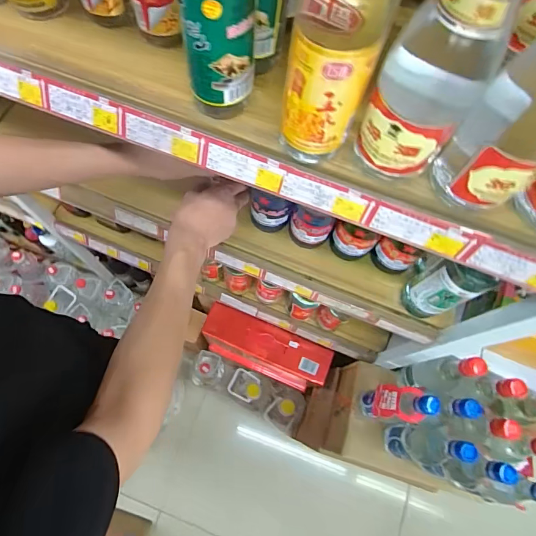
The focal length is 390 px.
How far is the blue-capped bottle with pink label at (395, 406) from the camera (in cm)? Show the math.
Edge pixels: (361, 397), (440, 410)
True size ≈ 14.9 cm
Size in the image = √((440 − 361)² + (410 − 397)²) = 80 px
Distance = focal length × true size ÷ size in the image = 390 × 14.9 ÷ 80 = 72.6 cm
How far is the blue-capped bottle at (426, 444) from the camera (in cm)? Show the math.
Edge pixels: (385, 442), (477, 449)
True size ≈ 16.8 cm
Size in the image = √((477 − 385)² + (449 − 442)²) = 92 px
Distance = focal length × true size ÷ size in the image = 390 × 16.8 ÷ 92 = 71.2 cm
